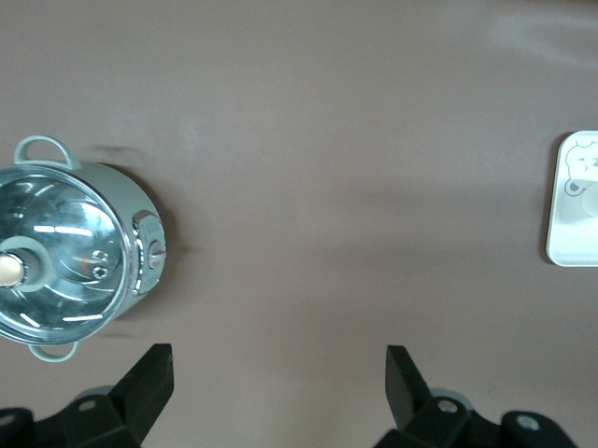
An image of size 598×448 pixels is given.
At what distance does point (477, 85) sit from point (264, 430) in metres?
0.69

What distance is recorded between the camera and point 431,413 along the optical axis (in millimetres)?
102

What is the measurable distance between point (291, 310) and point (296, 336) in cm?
4.8

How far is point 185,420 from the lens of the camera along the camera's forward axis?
0.65m

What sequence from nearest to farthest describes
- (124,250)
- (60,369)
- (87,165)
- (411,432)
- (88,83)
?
(411,432) < (124,250) < (87,165) < (88,83) < (60,369)

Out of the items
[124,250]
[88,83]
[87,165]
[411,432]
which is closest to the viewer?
[411,432]

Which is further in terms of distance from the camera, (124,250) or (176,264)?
(176,264)

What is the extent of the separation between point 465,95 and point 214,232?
45.9 cm

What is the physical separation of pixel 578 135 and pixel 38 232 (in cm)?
84.6

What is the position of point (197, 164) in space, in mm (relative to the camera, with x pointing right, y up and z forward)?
(-168, 102, 581)

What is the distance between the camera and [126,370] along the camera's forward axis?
0.64m

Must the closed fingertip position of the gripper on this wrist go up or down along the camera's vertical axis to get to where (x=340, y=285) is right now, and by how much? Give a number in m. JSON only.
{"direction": "down", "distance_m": 0.034}

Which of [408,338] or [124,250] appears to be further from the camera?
[408,338]

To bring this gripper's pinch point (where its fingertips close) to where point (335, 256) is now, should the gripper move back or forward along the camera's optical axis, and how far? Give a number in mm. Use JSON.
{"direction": "forward", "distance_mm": 441}

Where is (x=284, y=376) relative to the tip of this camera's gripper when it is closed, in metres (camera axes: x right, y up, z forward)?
(-0.021, -0.201, 0.474)

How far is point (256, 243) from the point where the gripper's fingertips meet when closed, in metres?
0.44

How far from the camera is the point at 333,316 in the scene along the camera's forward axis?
2.040ft

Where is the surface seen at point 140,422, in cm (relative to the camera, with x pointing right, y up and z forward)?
(-5.6, -6.7, 12.4)

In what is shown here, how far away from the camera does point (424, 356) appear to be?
634mm

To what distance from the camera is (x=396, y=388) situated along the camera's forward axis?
13.3 centimetres

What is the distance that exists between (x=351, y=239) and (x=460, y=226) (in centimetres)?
18.2

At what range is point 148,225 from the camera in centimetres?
51.2

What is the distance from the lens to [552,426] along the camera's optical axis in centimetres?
9.5

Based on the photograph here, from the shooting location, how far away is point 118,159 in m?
0.58

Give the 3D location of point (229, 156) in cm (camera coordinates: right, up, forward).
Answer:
(-11.6, 11.5, 57.9)

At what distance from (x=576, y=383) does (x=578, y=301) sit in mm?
155

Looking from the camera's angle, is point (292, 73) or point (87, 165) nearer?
point (87, 165)
